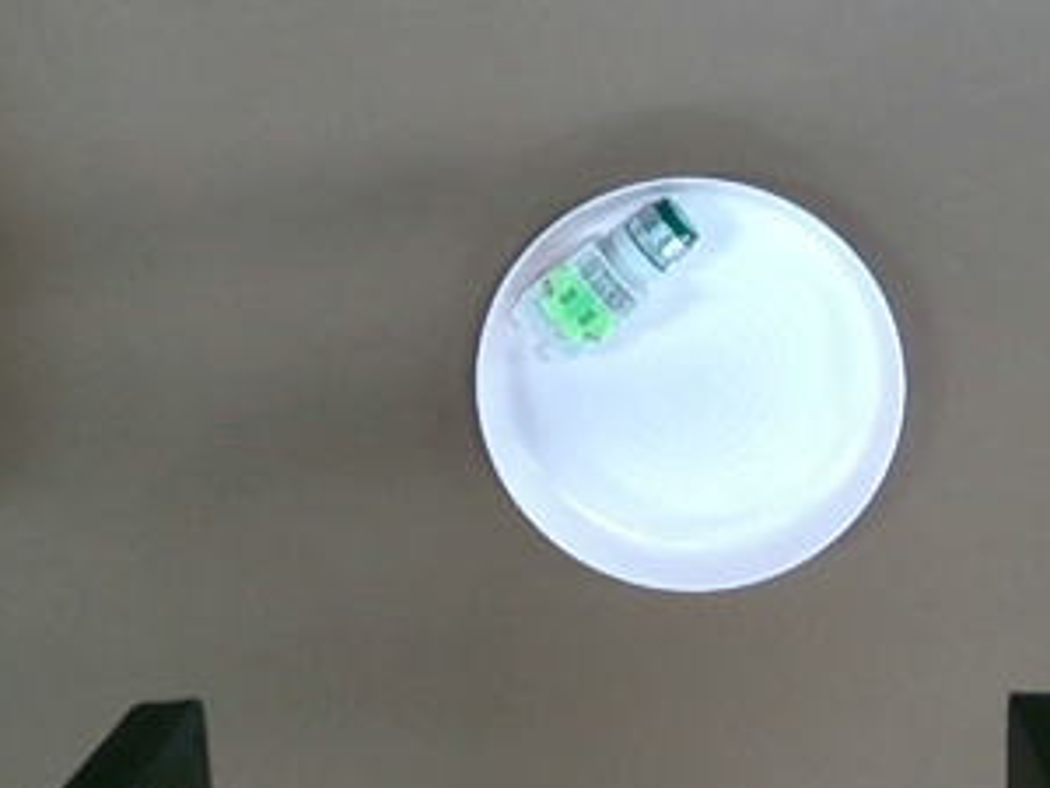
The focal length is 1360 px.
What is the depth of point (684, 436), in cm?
59.8
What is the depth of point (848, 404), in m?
0.591
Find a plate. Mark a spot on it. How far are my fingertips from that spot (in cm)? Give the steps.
Where the fingertips would meet: at (608, 723), depth ≈ 16.4 cm
Plate: at (694, 453), depth ≈ 59.9 cm
Forward = object depth − fingertip depth = 59.9 − 16.4 = 43.5 cm
Right of the fingertips ≈ 0.9 cm
Down from the fingertips ≈ 3.9 cm
Straight-line distance = √(forward² + right² + down²) = √(43.5² + 0.9² + 3.9²) = 43.7 cm
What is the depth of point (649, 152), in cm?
58.0
